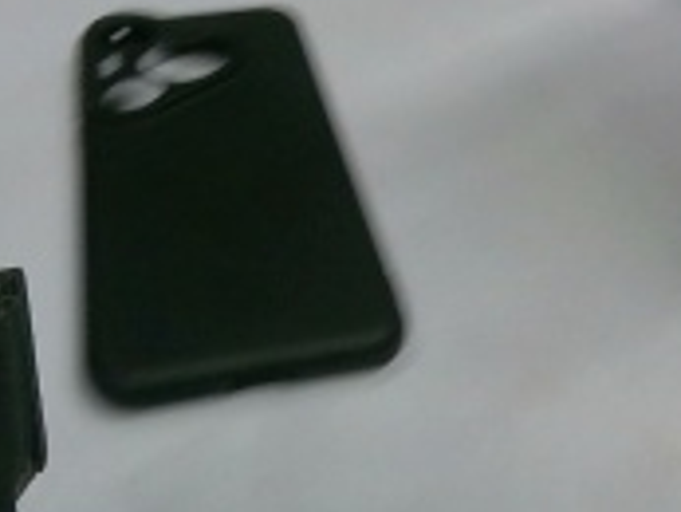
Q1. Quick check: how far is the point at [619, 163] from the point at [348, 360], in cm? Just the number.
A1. 11.8

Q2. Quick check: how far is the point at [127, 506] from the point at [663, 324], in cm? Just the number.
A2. 13.8

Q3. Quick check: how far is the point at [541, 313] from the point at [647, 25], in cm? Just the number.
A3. 16.1

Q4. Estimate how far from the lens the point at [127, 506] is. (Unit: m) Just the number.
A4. 0.183

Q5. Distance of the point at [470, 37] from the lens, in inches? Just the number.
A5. 12.5

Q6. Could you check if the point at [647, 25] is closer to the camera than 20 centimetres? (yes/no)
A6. no

